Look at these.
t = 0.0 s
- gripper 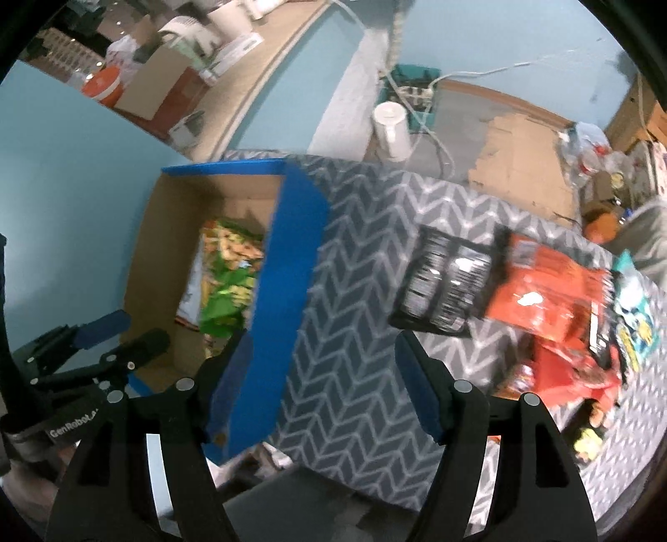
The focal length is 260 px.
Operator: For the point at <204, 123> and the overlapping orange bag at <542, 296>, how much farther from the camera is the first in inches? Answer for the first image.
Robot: Around 9.0 inches
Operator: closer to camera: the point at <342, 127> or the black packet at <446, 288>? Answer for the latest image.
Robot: The black packet at <446, 288>
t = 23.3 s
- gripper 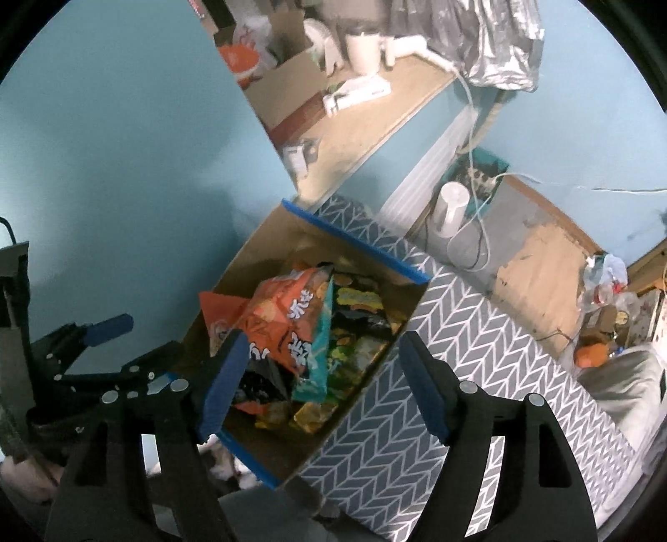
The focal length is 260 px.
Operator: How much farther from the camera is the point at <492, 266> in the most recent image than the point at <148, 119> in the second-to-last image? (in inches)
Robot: 26.1 inches
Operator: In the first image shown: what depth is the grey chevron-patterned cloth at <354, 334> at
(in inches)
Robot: Around 10.7 inches
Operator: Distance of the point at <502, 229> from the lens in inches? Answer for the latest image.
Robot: Around 40.0 inches
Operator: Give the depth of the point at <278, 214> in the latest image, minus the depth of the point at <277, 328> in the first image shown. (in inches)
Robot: 4.2 inches
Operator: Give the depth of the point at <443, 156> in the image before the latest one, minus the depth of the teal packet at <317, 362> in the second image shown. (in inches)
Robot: 27.4 inches
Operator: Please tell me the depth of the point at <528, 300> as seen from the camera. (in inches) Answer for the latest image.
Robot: Around 34.6 inches
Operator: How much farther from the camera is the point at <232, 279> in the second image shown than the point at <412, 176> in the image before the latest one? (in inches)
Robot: 2.5 inches
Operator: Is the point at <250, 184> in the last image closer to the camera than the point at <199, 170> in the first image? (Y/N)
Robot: N
